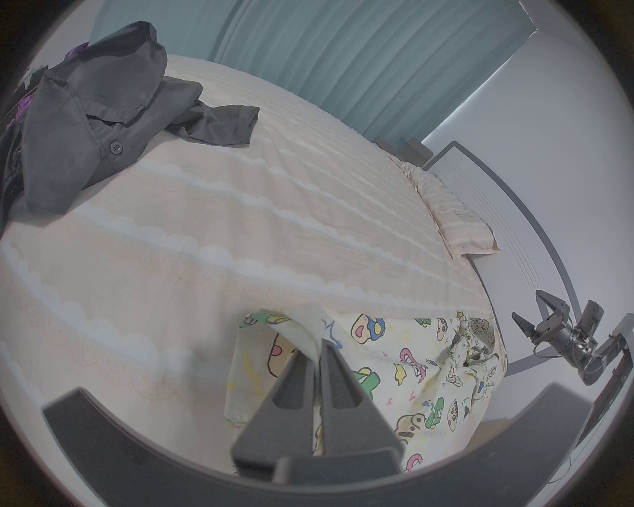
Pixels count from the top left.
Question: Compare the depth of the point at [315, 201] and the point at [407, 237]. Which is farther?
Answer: the point at [407, 237]

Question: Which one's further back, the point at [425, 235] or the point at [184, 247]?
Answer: the point at [425, 235]

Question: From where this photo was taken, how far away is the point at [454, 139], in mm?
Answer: 958 mm

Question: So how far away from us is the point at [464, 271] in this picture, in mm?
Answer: 578 mm

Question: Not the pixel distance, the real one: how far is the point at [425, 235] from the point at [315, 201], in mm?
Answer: 400 mm

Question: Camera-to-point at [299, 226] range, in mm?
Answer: 188 mm

